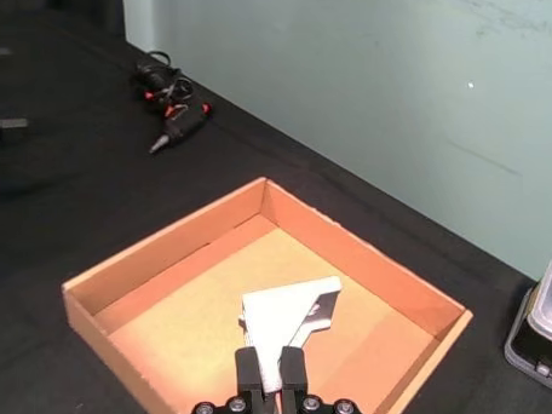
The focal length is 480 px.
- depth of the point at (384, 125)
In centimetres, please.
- roughly 80.1 cm
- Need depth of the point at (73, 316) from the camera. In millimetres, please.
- roughly 309 mm
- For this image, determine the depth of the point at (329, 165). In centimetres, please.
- roughly 53.8 cm
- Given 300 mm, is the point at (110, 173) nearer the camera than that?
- no
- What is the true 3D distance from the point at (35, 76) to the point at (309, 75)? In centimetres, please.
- roughly 46.6 cm
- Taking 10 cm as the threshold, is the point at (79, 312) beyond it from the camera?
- yes
